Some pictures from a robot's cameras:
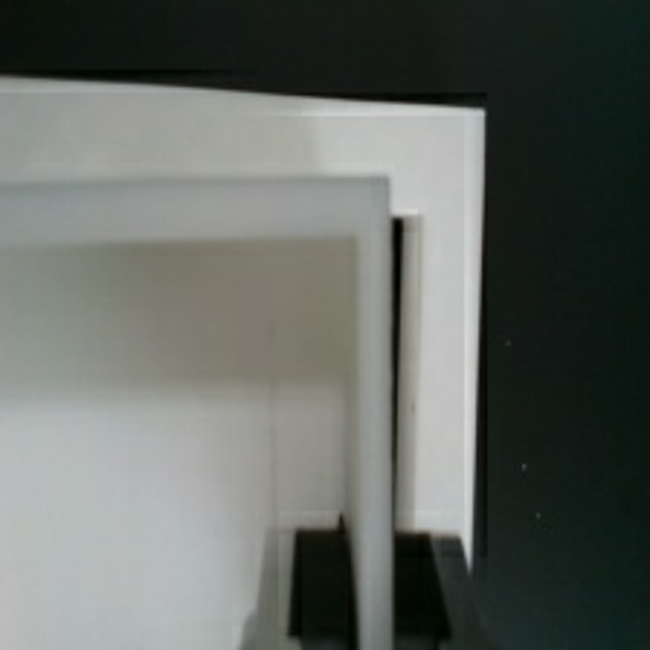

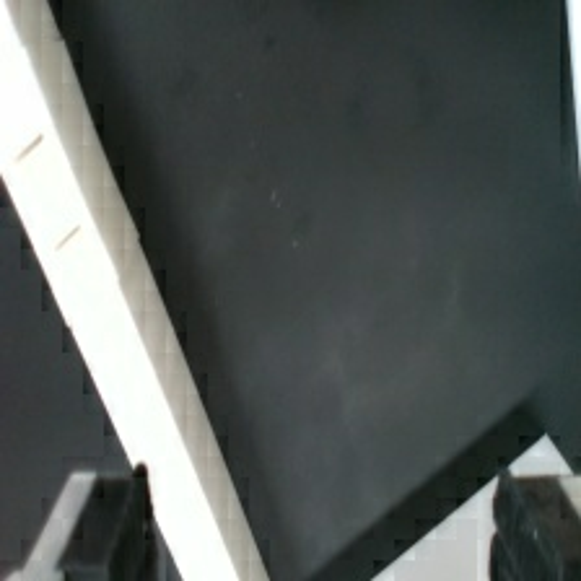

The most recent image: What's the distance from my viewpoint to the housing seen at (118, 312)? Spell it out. six inches
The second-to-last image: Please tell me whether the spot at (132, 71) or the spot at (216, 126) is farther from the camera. the spot at (132, 71)
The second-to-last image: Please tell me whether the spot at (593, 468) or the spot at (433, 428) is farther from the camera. the spot at (593, 468)
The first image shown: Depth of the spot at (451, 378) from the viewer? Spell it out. six inches
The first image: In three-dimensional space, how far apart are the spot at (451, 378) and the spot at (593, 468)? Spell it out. three inches
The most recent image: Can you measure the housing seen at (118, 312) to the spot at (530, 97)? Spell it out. seven inches
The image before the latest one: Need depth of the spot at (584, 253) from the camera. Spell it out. seven inches
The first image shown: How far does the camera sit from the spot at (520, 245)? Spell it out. seven inches
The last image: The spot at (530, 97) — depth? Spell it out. seven inches
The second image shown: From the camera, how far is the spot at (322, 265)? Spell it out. seven inches
